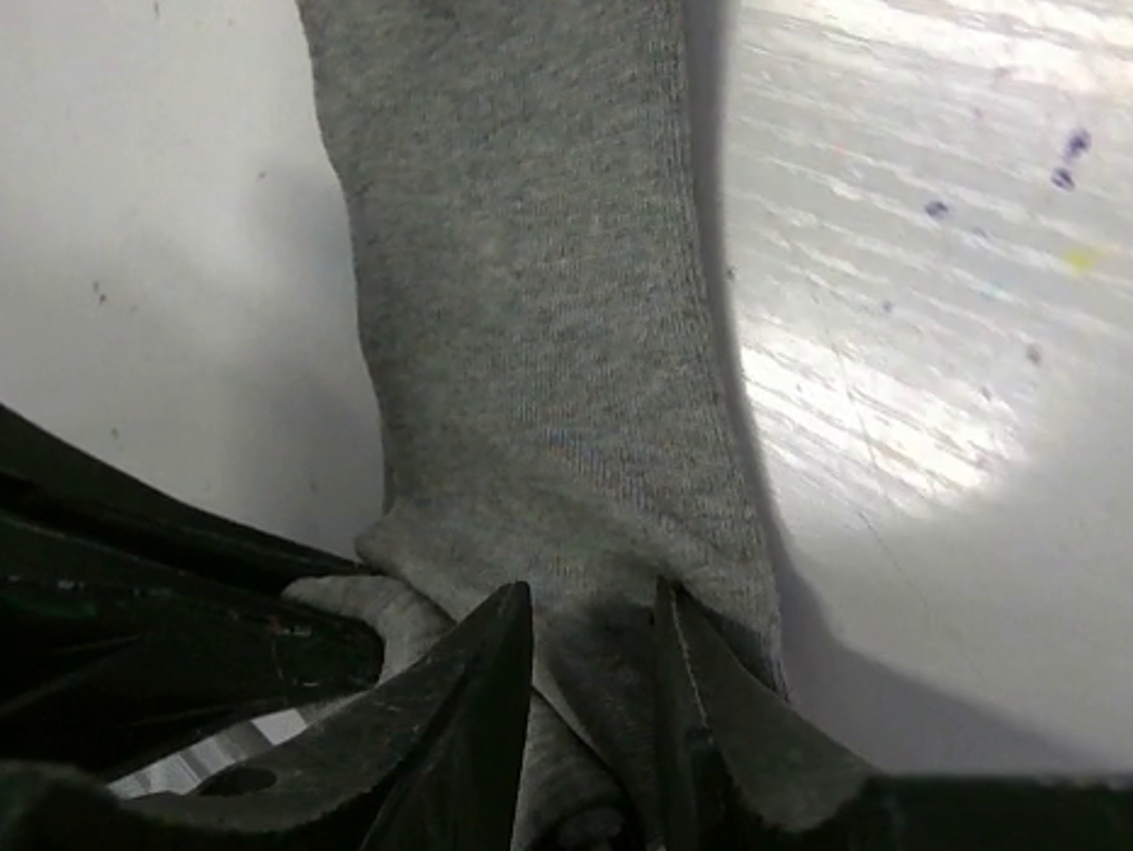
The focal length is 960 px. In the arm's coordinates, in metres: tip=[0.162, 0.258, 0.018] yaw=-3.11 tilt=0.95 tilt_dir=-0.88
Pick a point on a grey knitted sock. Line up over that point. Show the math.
Grey knitted sock: pixel (499, 74)
Going straight down, the gripper lands at: (621, 601)
Error right in the image ≈ -0.024 m
Error up in the image ≈ 0.085 m
Image right, in the arm's axes = (cos(yaw), sin(yaw)) = (cos(-3.11), sin(-3.11)) = (-1.000, -0.032)
Image up, in the arm's axes = (-sin(yaw), cos(yaw)) = (0.032, -1.000)
Move = error right * image right + error up * image up = -0.024 * (-1.000, -0.032) + 0.085 * (0.032, -1.000) = (0.027, -0.084) m
New position = tip + move = (0.162, 0.258) + (0.027, -0.084) = (0.189, 0.174) m
Length of the move = sqrt(0.027^2 + (-0.084)^2) = 0.088 m
Lined up before moving (within 0.02 m)? 0.088 >= 0.02, so no
